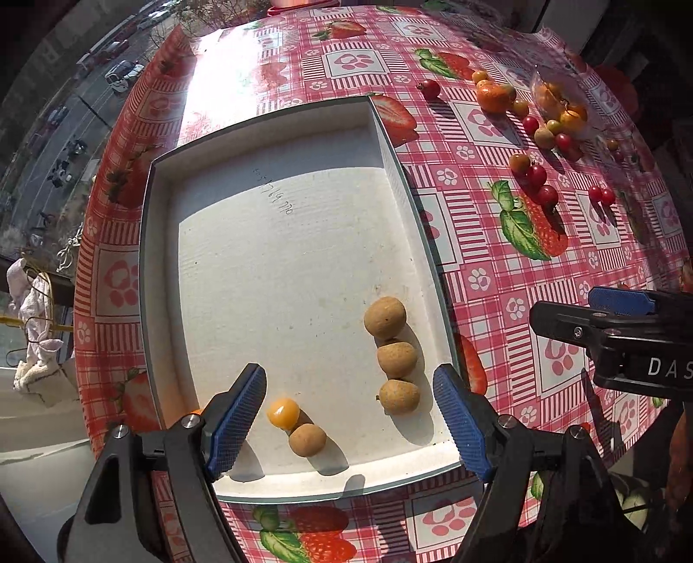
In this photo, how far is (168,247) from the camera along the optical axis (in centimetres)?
19.8

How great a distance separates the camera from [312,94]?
0.749 ft

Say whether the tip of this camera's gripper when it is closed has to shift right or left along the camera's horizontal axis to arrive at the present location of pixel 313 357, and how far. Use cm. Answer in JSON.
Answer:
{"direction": "left", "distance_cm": 2.5}

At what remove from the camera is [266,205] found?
7.88 inches

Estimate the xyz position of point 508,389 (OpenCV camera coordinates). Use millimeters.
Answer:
(129, 76, 179)

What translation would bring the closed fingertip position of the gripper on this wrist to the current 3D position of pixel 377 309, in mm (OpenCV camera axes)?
(18, -26, 35)

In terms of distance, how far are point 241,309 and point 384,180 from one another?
0.15 meters

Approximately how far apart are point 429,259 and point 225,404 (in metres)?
0.14

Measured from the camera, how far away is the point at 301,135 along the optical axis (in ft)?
0.69

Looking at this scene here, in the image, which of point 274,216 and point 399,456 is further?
point 274,216

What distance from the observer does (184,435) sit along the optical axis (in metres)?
0.06

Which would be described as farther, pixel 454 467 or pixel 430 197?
pixel 430 197

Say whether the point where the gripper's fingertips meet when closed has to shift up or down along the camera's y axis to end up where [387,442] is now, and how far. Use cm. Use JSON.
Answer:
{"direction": "down", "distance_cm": 7.3}

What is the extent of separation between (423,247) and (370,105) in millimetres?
136

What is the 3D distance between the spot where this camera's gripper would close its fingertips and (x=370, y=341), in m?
0.06

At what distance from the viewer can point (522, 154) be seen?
193 millimetres

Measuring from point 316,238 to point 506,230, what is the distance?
16.2cm

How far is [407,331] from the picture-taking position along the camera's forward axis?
18.5 cm

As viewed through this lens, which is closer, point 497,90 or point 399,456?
point 399,456

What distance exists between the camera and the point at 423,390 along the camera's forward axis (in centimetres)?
17.9

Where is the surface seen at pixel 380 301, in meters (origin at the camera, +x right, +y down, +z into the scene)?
(0.020, 0.003, 0.170)

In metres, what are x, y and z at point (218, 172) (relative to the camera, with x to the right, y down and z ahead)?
(-0.121, -0.114, 0.207)

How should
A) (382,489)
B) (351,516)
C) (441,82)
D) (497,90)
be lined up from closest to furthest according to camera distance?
(382,489)
(351,516)
(497,90)
(441,82)

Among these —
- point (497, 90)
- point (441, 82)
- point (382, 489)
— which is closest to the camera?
point (382, 489)

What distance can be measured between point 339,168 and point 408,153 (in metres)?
0.07

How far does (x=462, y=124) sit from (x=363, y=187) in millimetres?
144

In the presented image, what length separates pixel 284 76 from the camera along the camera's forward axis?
0.24 m
